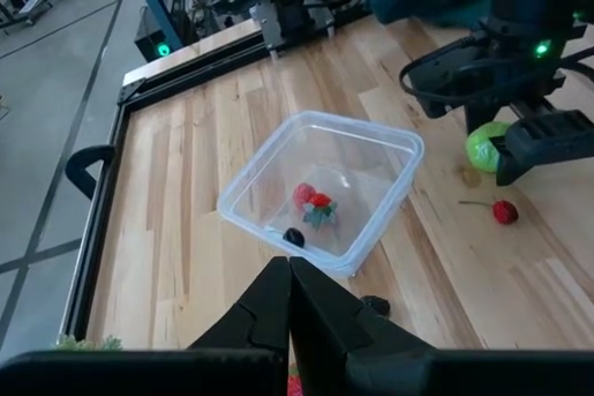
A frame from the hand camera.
> From the camera's spot, on which side of the bright green ball @ (483, 155) should I tell someone to look for the red strawberry @ (305, 191), left or right?
left
> Suppose the bright green ball @ (483, 155) and the dark berry @ (294, 232) swapped spots. In the image, which side of the bright green ball @ (483, 155) would the dark berry @ (294, 232) then be on: right or left?
right
> In top-left-origin pixel coordinates, is the y of the bright green ball @ (483, 155) minus the y of the dark berry @ (294, 232) positive or negative?
negative
> With a dark bar growing down from the image's top, would the bright green ball @ (483, 155) stay uncovered longer than the dark berry @ (294, 232)?
no
> If the red strawberry @ (305, 191) were slid right in the camera's view with the gripper held still, would the two get closer?
no
